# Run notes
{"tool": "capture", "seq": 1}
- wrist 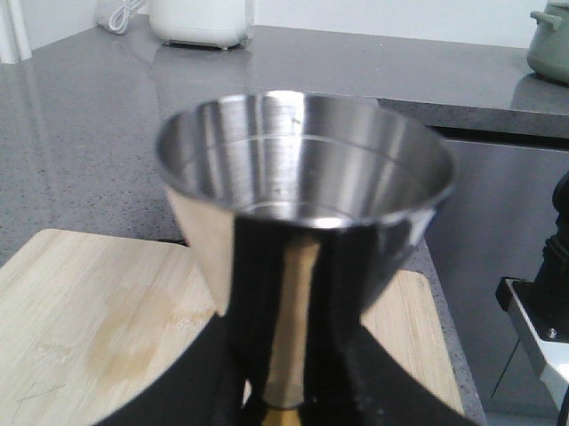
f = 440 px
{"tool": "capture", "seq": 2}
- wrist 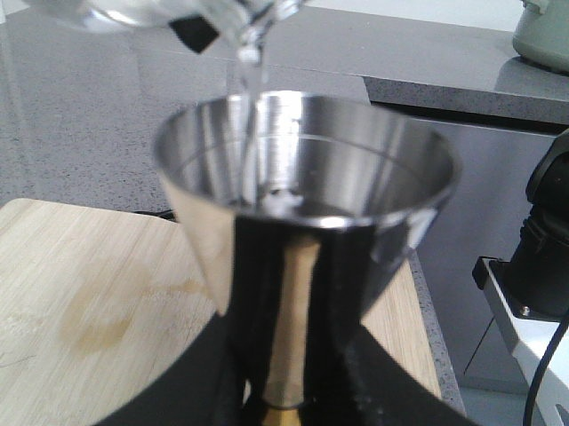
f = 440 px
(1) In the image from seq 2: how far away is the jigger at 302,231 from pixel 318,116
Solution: 6.3 centimetres
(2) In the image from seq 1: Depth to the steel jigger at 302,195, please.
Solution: 12.0 centimetres
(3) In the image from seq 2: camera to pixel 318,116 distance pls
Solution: 11.1 centimetres
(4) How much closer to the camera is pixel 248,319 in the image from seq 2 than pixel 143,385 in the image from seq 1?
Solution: 15.1 centimetres
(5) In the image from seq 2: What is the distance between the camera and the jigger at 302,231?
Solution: 5.4 centimetres
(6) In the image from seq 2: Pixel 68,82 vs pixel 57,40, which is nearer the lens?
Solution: pixel 68,82
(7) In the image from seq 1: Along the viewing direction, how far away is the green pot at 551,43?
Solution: 86.9 centimetres
